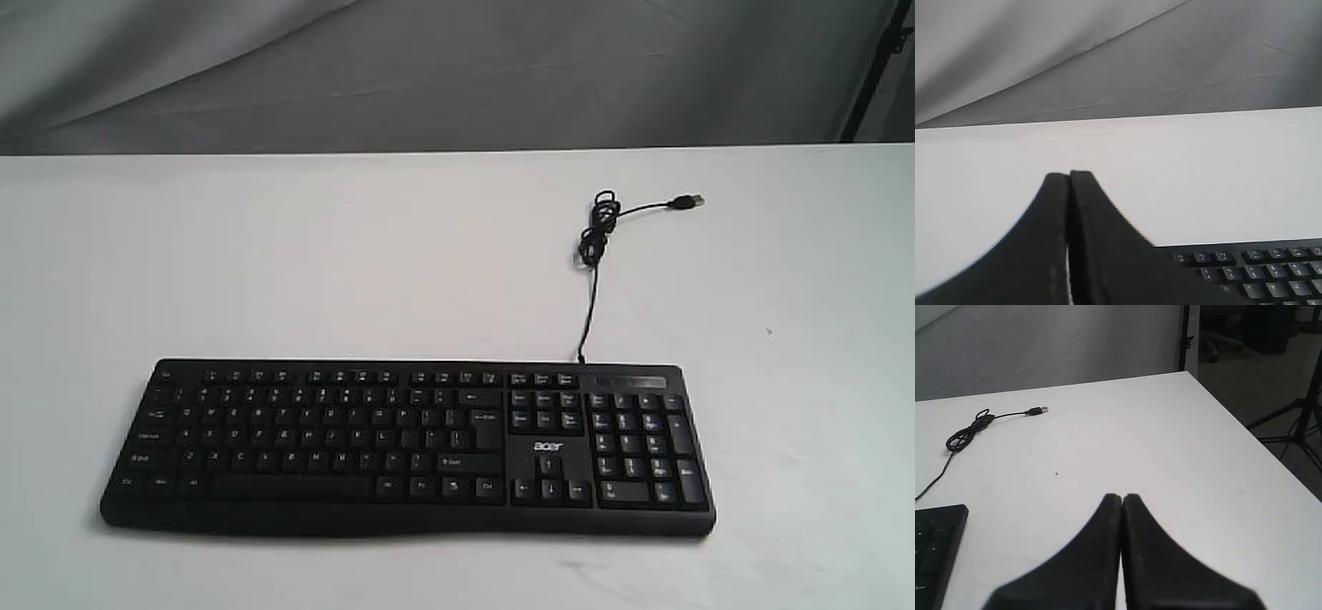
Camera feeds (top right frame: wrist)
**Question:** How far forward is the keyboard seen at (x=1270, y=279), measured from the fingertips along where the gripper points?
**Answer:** About 80mm, forward only.

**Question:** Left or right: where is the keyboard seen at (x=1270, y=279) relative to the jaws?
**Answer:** It's right for the keyboard seen at (x=1270, y=279).

